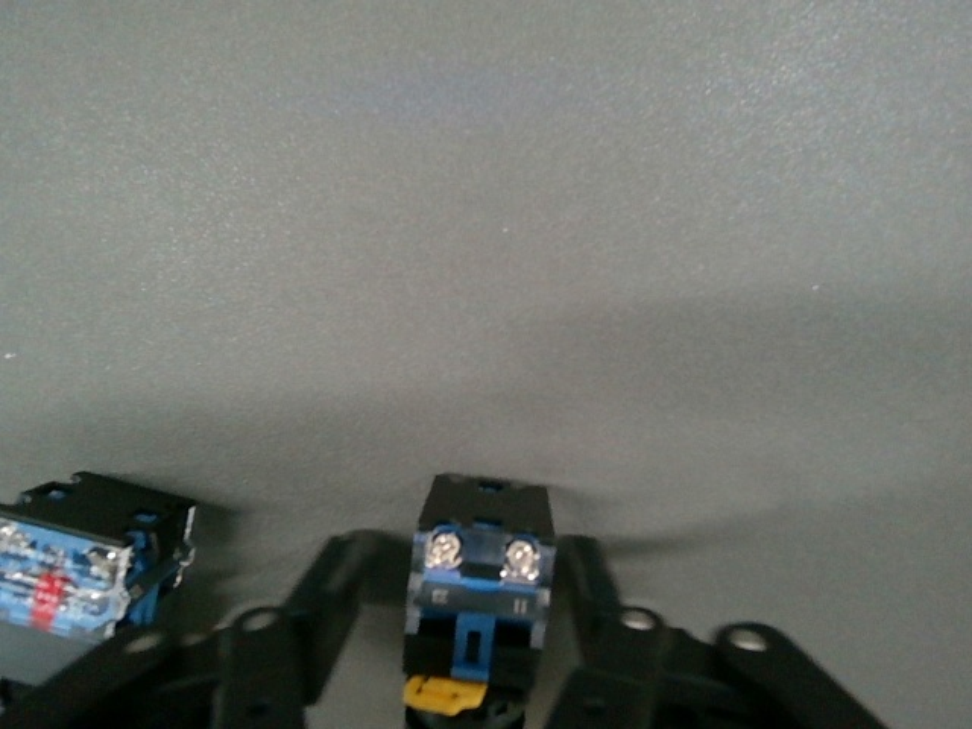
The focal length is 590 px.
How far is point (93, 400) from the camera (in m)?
0.152
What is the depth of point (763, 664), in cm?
9.8
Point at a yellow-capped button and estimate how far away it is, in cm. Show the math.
Location: (447, 697)
Opposite edges: (404, 691), (481, 701)
Size in the image = √((481 − 404)² + (701 − 691)²) = 78 px
Actual size ≈ 1.6 cm
Depth = focal length × actual size / size in the image = 590 × 1.6 / 78 = 12.1 cm
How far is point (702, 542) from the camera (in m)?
0.156
